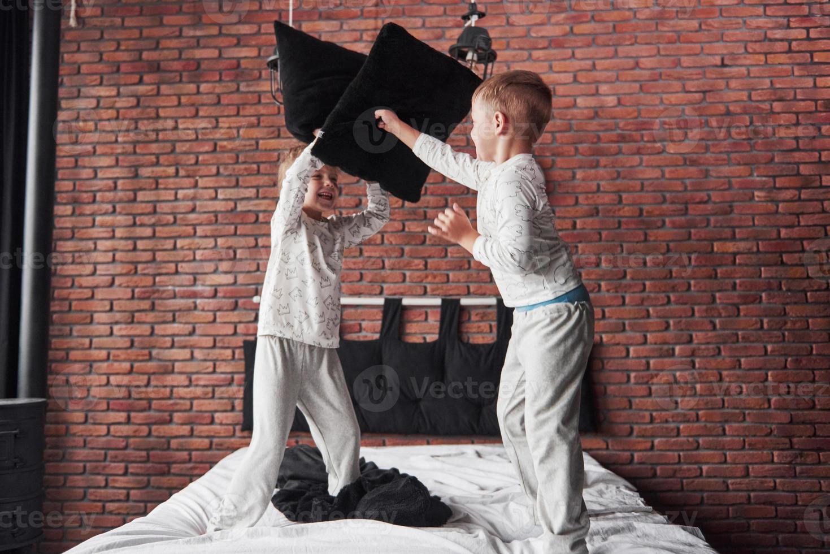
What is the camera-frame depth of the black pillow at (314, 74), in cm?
189.6
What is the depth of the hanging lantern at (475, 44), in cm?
221.5
